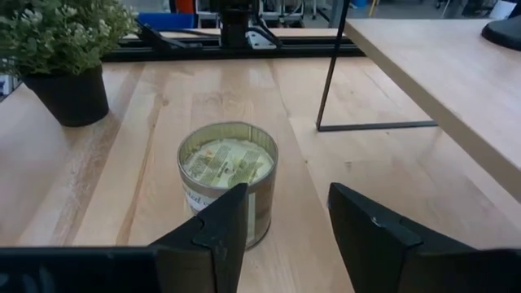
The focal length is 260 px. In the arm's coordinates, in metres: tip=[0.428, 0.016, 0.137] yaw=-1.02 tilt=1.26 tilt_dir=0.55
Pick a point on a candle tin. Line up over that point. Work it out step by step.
Candle tin: pixel (228, 177)
Where the gripper would land: below the picture
Error right in the picture ≈ -0.036 m
Error up in the picture ≈ 0.073 m
Picture right, in the arm's axes = (cos(yaw), sin(yaw)) = (cos(-1.02), sin(-1.02)) = (0.523, -0.852)
Picture up, in the arm's axes = (-sin(yaw), cos(yaw)) = (0.852, 0.523)
Move = error right * picture right + error up * picture up = -0.036 * (0.523, -0.852) + 0.073 * (0.852, 0.523) = (0.043, 0.069) m
New position = tip + move = (0.428, 0.016) + (0.043, 0.069) = (0.471, 0.085) m
Distance to move = sqrt(0.043^2 + 0.069^2) = 0.081 m
Already lined up (within 0.02 m)? 0.081 >= 0.02, so no
